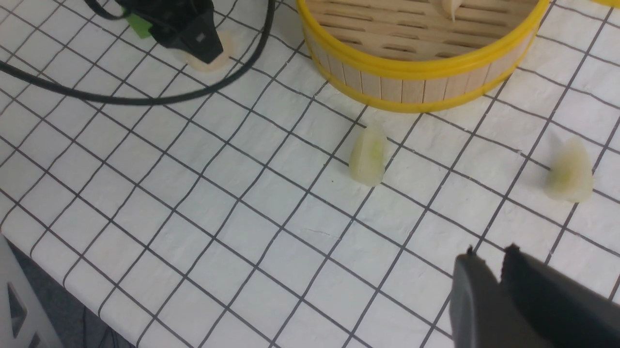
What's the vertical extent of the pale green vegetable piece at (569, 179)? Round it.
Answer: 2 cm
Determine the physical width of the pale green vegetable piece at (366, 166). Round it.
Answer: 3 cm
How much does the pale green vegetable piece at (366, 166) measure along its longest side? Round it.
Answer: 5 cm
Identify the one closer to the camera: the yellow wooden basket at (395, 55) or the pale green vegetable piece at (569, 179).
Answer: the pale green vegetable piece
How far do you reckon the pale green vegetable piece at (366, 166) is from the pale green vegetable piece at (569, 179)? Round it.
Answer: 15 cm
